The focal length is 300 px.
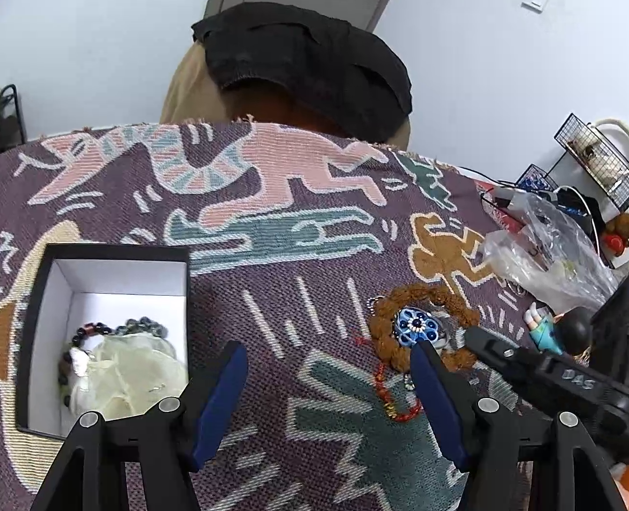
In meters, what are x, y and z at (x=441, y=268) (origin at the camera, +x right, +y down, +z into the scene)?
(0.151, 0.015, 0.334)

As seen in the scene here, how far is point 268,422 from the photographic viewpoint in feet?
0.580

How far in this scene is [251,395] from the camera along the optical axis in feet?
0.606

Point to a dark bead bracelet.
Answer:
(131,327)

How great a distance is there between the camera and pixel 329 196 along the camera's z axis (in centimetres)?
34.7

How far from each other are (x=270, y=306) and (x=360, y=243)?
0.125 metres

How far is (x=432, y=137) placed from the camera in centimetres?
110.1

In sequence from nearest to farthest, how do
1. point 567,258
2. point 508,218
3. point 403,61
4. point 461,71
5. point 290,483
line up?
1. point 290,483
2. point 567,258
3. point 508,218
4. point 461,71
5. point 403,61

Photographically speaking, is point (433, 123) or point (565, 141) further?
point (433, 123)

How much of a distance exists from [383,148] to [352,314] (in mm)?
342

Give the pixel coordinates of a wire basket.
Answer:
[601, 163]

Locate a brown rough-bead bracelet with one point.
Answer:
[422, 301]

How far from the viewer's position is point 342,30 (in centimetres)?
50.4

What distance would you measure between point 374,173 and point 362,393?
1.003 feet

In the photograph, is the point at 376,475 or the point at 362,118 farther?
the point at 362,118

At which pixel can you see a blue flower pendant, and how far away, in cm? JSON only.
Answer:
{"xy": [415, 325], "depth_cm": 23.2}

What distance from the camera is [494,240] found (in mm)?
373

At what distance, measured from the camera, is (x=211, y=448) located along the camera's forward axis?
0.223 feet

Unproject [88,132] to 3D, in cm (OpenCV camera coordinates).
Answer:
(-26.9, -14.8, 25.5)

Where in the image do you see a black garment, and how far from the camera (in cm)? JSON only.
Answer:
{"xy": [310, 61], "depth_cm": 49.0}

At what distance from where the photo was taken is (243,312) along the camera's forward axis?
0.730 ft

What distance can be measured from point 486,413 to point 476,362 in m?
0.241

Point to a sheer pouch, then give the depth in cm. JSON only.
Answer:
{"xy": [131, 376], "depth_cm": 13.4}
